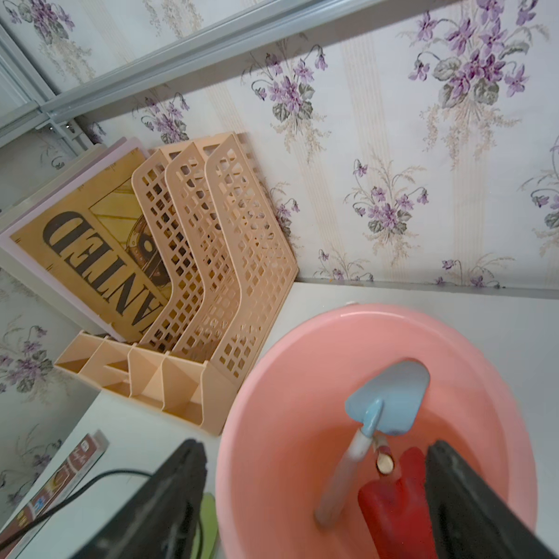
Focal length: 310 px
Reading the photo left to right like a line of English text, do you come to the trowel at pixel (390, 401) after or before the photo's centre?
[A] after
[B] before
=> [A] after
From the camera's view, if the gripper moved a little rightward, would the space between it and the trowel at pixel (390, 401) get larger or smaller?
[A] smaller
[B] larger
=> [A] smaller
